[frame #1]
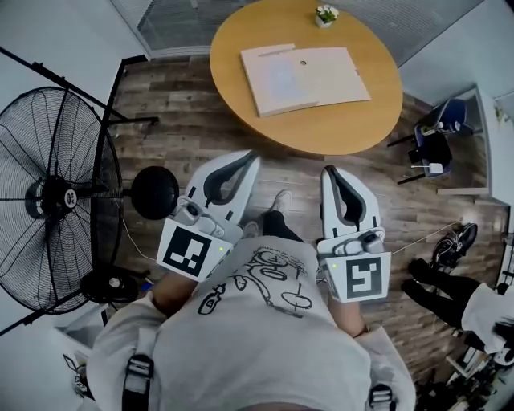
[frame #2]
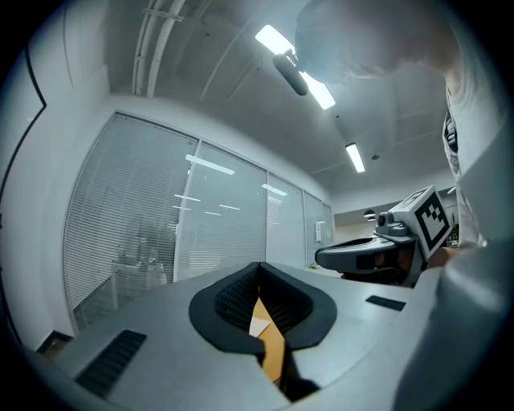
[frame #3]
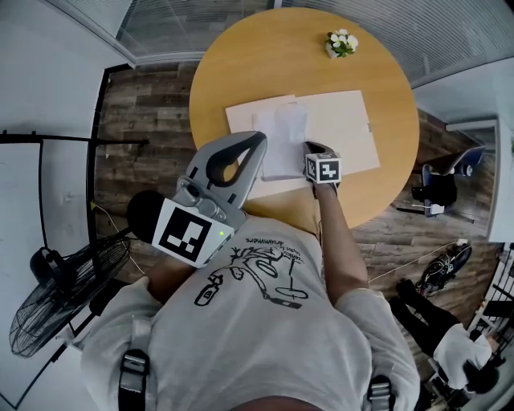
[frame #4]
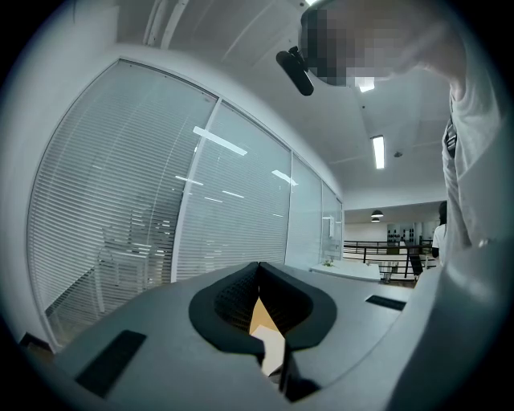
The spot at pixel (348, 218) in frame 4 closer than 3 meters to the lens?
No
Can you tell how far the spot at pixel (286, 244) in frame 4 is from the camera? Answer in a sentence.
Along the camera's viewing axis, the spot at pixel (286, 244) in frame 4 is 1.4 meters out.
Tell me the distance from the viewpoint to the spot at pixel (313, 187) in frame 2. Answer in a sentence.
The distance between the lens and the spot at pixel (313, 187) in frame 2 is 3.3 meters.
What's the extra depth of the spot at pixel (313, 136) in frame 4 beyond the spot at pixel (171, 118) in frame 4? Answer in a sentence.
Relative to the spot at pixel (171, 118) in frame 4, the spot at pixel (313, 136) in frame 4 is further back by 1.7 meters.
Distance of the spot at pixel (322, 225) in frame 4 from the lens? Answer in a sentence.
The camera is separated from the spot at pixel (322, 225) in frame 4 by 2.2 meters.
